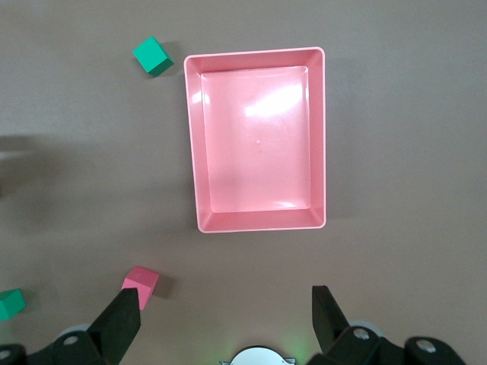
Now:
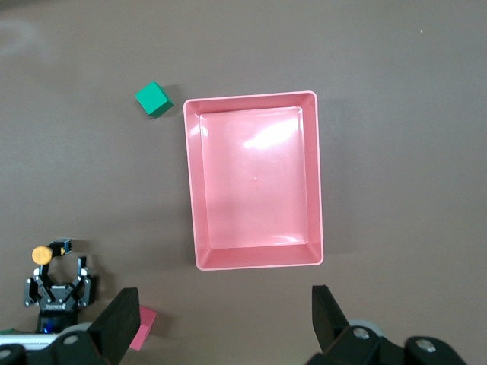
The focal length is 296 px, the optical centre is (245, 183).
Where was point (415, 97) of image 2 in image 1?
[427, 57]
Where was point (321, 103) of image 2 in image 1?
[328, 62]
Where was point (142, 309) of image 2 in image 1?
[145, 271]
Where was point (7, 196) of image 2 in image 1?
[4, 158]
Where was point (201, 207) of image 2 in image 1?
[202, 171]
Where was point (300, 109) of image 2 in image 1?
[306, 68]
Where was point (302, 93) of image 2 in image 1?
[309, 50]
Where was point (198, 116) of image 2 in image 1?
[199, 75]
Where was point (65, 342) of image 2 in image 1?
on the gripper
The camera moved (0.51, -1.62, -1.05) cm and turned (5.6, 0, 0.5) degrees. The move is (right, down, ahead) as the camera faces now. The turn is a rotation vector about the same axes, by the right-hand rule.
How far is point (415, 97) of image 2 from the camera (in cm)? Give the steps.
Same point in image 1: (427, 57)
Lens distortion: small
Corrected for the turn = (427, 57) rotated by (-5.6, 0, -0.5) degrees = (420, 88)
Parallax in y = 88 - 97 = -9 px, too small to triangulate
Depth by eye ≈ 61.4 cm
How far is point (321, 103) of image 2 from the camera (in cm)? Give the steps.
Same point in image 1: (328, 62)
Lens distortion: small
Corrected for the turn = (328, 62) rotated by (-5.6, 0, -0.5) degrees = (324, 94)
Parallax in y = 94 - 103 = -9 px, too small to triangulate
Depth by eye ≈ 62.2 cm
